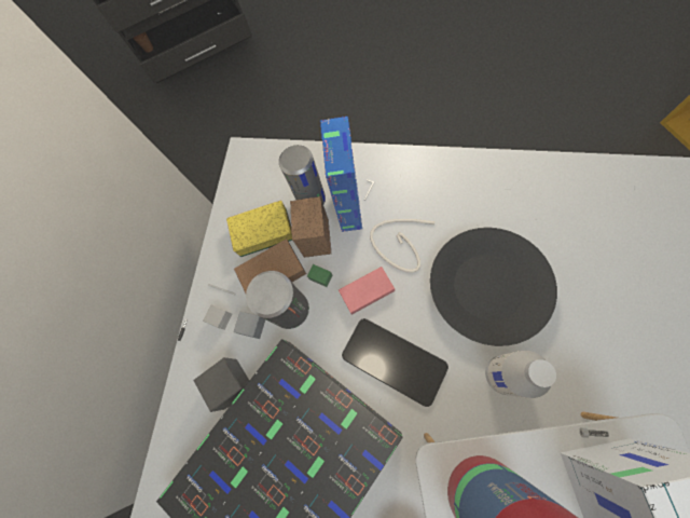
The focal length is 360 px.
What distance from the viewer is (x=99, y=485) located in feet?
2.453

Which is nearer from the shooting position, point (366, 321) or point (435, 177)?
point (366, 321)

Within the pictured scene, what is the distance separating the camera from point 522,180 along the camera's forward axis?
0.636 metres

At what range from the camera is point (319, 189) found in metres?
0.608

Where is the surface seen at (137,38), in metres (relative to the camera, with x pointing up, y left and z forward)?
(1.139, 1.072, 1.861)

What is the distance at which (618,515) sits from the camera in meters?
0.299

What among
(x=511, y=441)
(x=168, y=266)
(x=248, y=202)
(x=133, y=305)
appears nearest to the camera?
(x=511, y=441)

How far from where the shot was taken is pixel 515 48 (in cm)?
184.6

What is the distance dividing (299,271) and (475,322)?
11.50 inches

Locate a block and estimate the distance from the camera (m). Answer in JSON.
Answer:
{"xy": [221, 383], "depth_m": 0.526}

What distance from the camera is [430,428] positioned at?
0.527 meters

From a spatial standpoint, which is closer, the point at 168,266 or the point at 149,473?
the point at 149,473

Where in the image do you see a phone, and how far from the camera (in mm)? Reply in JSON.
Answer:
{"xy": [396, 362], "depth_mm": 554}

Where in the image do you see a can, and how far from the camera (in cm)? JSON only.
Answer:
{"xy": [301, 173], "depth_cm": 53.6}

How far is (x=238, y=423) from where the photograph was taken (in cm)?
50.7

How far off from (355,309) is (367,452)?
0.662 ft

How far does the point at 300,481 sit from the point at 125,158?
68.8cm

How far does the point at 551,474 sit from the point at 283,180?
0.590 metres

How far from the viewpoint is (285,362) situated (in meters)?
0.528

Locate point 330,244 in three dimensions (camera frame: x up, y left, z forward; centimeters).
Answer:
(2.5, 2.5, 62.6)
